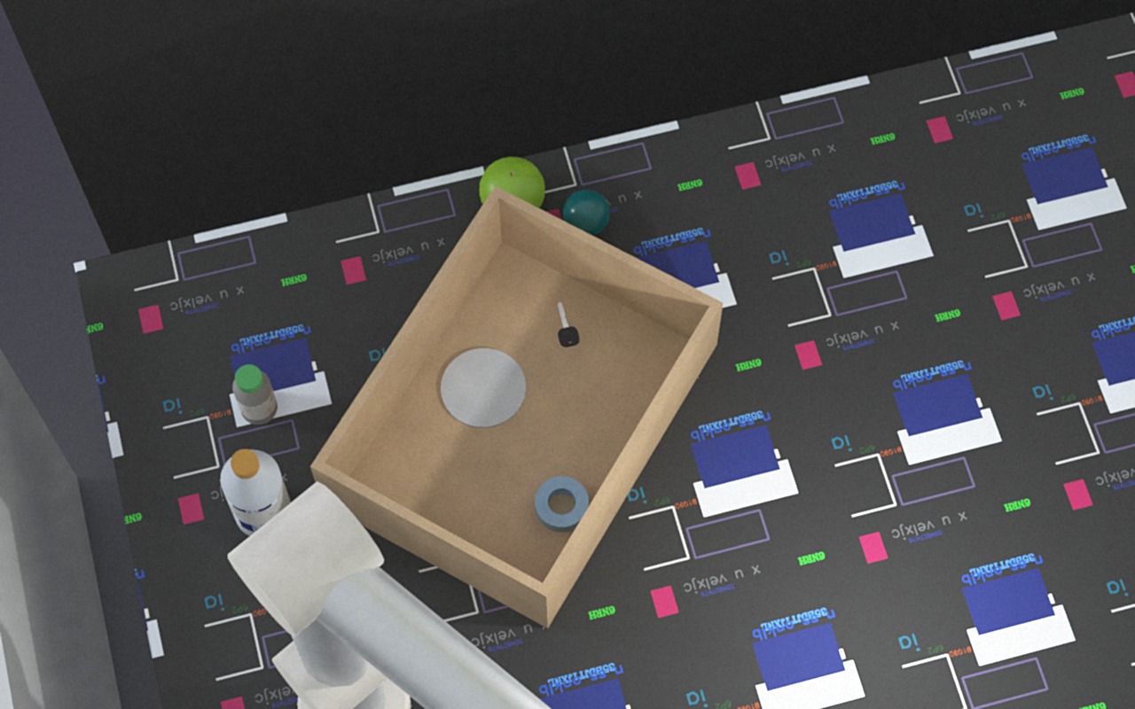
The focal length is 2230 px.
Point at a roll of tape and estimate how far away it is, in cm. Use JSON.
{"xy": [555, 489], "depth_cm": 254.0}
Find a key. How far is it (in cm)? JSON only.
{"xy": [567, 331], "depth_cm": 263.5}
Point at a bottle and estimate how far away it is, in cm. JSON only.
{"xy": [254, 395], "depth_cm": 253.0}
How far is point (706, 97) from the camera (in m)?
3.36
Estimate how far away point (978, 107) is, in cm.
276.1
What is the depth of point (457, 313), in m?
2.65
